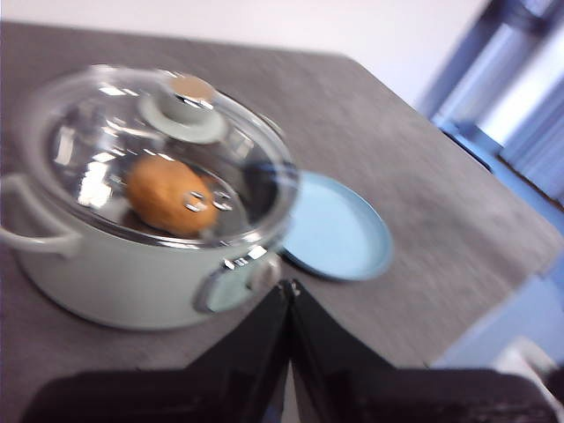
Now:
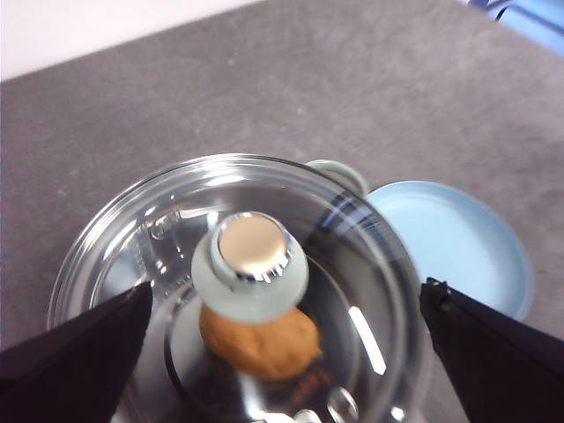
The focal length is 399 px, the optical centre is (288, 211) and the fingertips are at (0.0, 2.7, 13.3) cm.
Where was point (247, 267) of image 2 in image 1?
[182, 94]
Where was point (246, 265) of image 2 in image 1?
[181, 93]
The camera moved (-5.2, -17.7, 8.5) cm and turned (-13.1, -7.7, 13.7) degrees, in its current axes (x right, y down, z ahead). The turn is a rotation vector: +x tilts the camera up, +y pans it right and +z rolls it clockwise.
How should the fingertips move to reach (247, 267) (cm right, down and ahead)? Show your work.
In image 1: (182, 94)
Lens distortion: small
Without the rotation = (182, 94) rotated by (13.1, 7.7, -13.7) degrees = (193, 18)
Shift in y = 18 − 267 = -249 px
Pixels from centre = 18 − 211 = -193 px
Depth = (focal length × move down − pixels from centre × move ahead) / shift = (399 × (-17.7) − (-193) × 8.5) / (-249) = (-7062.3 − (-1640.5)) / (-249) = -5421.8 / (-249) = 21.8 cm
Right of the camera = (x − centre x) × depth / focal length = (247 − 288) × 21.8 / 399 = -2.2 cm
Down from the camera = (y − centre y) × depth / focal length = (267 − 211) × 21.8 / 399 = 3.1 cm
From the fingertips = (right, down, depth) − fingertips = (-2.2, 3.1, 21.8) − (0.0, 2.7, 13.3) = (-2.2, 0.4, 8.5) cm
Is that point where the fingertips would close? no
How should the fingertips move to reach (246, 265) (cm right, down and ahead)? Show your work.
In image 1: (181, 93)
Lens distortion: small
Without the rotation = (181, 93) rotated by (13.1, 7.7, -13.7) degrees = (192, 17)
Shift in y = 17 − 265 = -248 px
Pixels from centre = 17 − 211 = -194 px
Depth = (focal length × move down − pixels from centre × move ahead) / shift = (399 × (-17.7) − (-194) × 8.5) / (-248) = (-7062.3 − (-1649)) / (-248) = -5413.3 / (-248) = 21.8 cm
Right of the camera = (x − centre x) × depth / focal length = (246 − 288) × 21.8 / 399 = -2.3 cm
Down from the camera = (y − centre y) × depth / focal length = (265 − 211) × 21.8 / 399 = 3.0 cm
From the fingertips = (right, down, depth) − fingertips = (-2.3, 3.0, 21.8) − (0.0, 2.7, 13.3) = (-2.3, 0.3, 8.5) cm
Is that point where the fingertips would close? no
